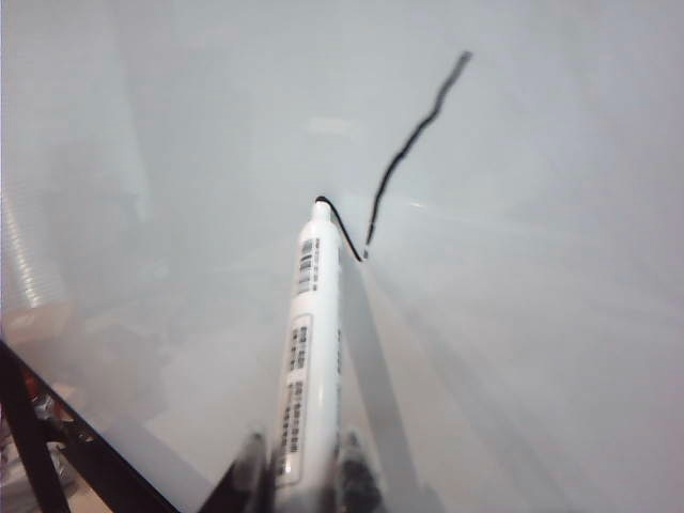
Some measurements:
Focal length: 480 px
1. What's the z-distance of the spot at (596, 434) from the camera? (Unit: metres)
Approximately 0.14 metres.
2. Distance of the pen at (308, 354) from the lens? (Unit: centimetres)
It's roughly 11 centimetres from the lens.
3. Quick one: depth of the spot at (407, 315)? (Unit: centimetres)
Roughly 18 centimetres from the viewpoint.
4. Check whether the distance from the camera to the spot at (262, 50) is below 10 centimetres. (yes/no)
No
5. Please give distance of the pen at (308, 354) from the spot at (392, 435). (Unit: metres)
Roughly 0.11 metres.
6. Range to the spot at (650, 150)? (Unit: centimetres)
Depth: 11 centimetres.
